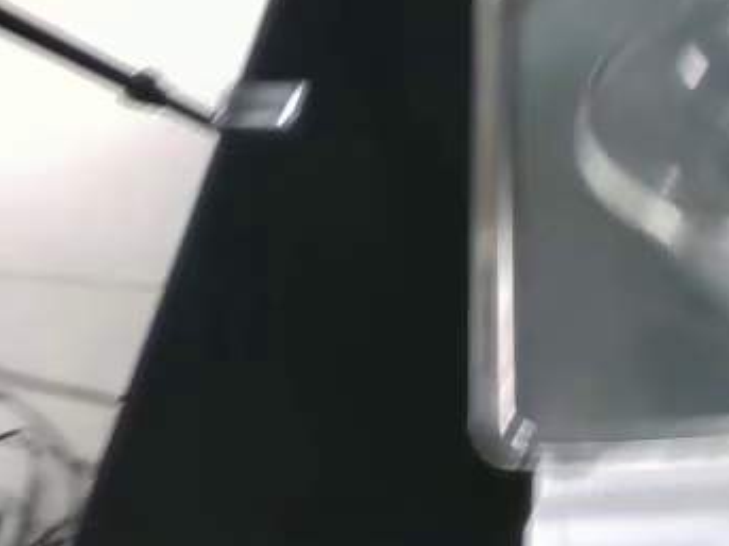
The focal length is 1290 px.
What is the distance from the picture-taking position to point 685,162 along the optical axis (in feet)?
1.063

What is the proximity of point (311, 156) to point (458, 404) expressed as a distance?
0.412ft

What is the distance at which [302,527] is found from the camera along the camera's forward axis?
42.7 cm

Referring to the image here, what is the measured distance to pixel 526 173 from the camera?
351 mm

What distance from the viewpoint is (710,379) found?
298 mm

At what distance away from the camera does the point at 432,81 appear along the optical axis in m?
0.459

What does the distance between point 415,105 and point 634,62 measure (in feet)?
0.419

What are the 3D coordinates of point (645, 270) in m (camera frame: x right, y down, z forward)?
(0.069, 0.000, 0.318)

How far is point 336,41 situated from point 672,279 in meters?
0.225

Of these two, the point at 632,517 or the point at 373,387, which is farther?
the point at 373,387

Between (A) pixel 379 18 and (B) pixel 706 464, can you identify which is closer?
(B) pixel 706 464

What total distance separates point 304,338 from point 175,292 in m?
0.073

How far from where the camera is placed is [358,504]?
41.7 cm

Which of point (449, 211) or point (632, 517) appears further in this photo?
point (449, 211)

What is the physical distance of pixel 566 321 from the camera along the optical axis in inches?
12.77

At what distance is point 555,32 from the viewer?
365 mm

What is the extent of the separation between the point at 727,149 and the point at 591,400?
7.1 cm

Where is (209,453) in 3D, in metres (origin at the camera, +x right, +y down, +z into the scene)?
(-0.054, 0.063, 0.463)

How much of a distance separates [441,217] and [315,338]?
62mm

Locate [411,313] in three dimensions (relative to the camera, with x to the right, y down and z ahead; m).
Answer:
(0.015, 0.013, 0.430)

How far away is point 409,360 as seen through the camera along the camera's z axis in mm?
423
